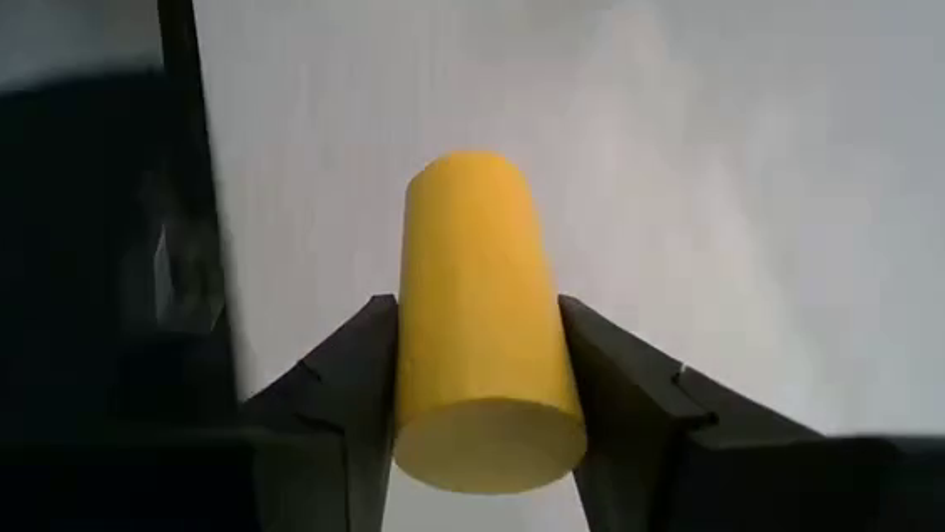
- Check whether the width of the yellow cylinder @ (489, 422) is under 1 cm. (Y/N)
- N
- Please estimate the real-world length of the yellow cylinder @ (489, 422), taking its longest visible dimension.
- 6.6 cm
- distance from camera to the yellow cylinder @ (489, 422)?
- 7.7 cm
